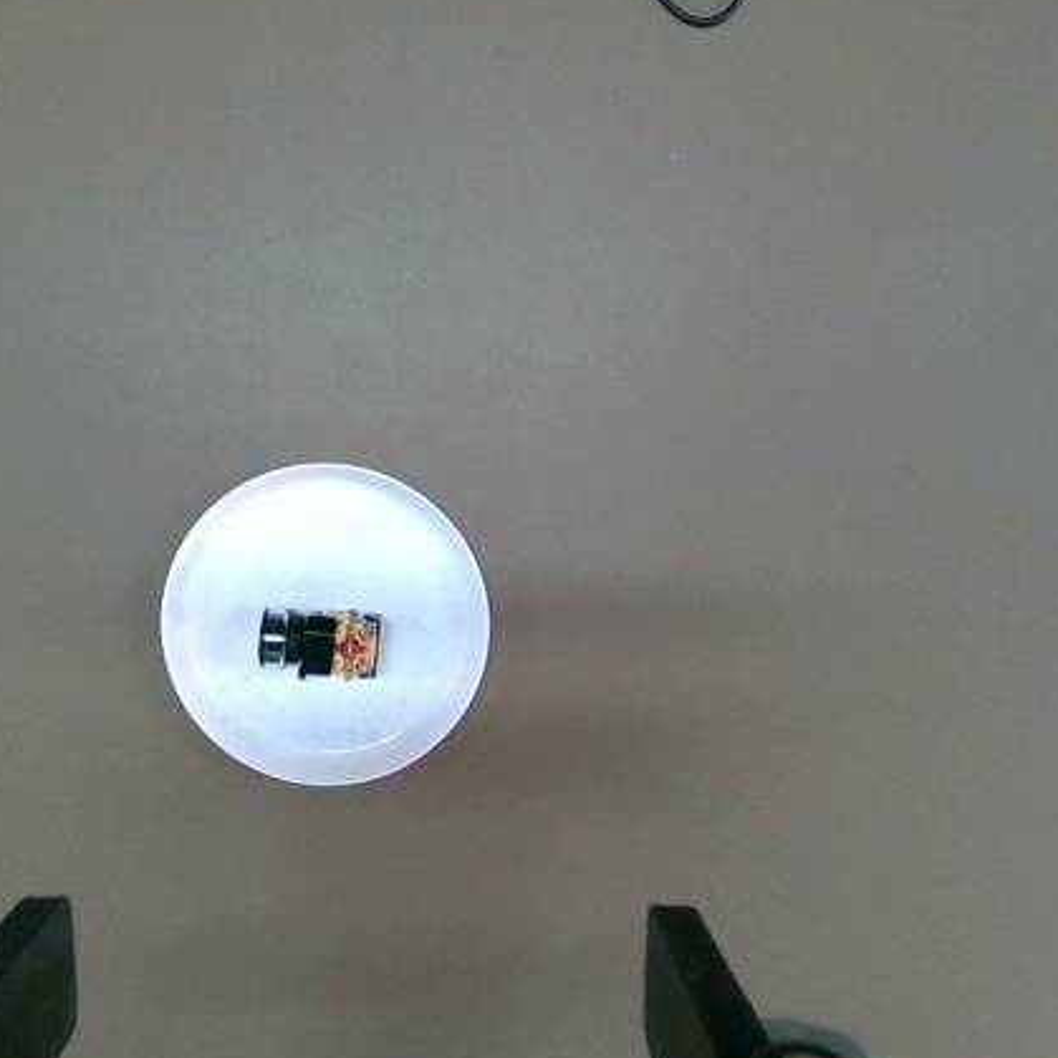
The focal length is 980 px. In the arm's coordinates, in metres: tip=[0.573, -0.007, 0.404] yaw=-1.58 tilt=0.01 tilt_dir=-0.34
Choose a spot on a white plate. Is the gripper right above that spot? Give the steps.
White plate: at (326, 534)
Where the gripper would land: (406, 601)
Error right in the image: about -0.045 m
Error up in the image: about 0.040 m
Image right, in the arm's axes = (cos(yaw), sin(yaw)) = (cos(-1.58), sin(-1.58)) = (-0.009, -1.000)
Image up, in the arm's axes = (-sin(yaw), cos(yaw)) = (1.000, -0.009)
Move = error right * image right + error up * image up = -0.045 * (-0.009, -1.000) + 0.040 * (1.000, -0.009) = (0.040, 0.045) m
Target = tip + move = (0.573, -0.007) + (0.040, 0.045) = (0.613, 0.038) m
Length of the move = sqrt(0.040^2 + 0.045^2) = 0.060 m
Lined up (within 0.02 m)? 0.060 >= 0.02, so no
